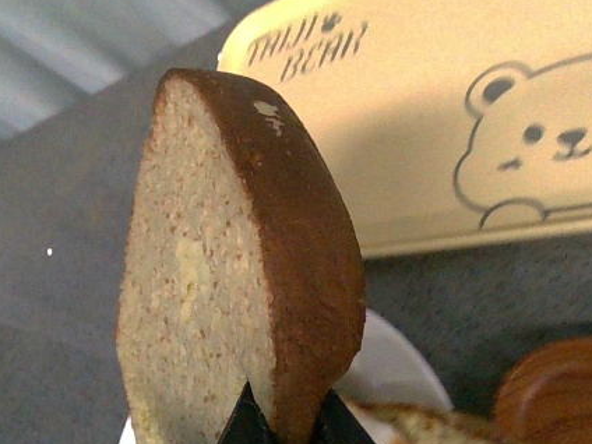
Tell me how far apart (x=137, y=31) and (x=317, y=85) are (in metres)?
0.228

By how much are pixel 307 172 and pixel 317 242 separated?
15 millimetres

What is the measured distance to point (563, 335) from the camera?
0.227 metres

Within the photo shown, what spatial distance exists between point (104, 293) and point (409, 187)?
262 mm

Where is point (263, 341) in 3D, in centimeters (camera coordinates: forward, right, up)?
(8.4, -0.5, -1.8)

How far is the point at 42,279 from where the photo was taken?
49.5cm

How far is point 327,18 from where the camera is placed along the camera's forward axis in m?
0.406

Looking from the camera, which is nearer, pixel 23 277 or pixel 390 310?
pixel 390 310

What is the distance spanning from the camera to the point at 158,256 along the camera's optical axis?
0.148 metres

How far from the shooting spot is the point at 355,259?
92 mm

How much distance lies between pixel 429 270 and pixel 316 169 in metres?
0.187

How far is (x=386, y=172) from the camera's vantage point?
31.2 centimetres

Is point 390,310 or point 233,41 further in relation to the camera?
point 233,41

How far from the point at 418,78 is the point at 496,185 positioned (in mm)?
90

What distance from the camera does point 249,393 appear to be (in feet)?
0.289

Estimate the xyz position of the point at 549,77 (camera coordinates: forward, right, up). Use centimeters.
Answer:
(28.1, 11.9, 6.8)

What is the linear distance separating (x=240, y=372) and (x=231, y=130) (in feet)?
0.139

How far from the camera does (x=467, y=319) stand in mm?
252

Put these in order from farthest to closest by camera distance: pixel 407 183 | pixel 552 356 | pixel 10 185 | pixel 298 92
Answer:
pixel 10 185 > pixel 298 92 > pixel 407 183 > pixel 552 356

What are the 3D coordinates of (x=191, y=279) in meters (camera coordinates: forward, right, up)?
(0.122, -0.023, -0.013)

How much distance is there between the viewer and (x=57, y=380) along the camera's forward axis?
42.1cm

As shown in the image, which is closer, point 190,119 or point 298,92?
point 190,119

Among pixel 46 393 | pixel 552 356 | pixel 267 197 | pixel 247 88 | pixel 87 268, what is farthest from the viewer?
pixel 87 268
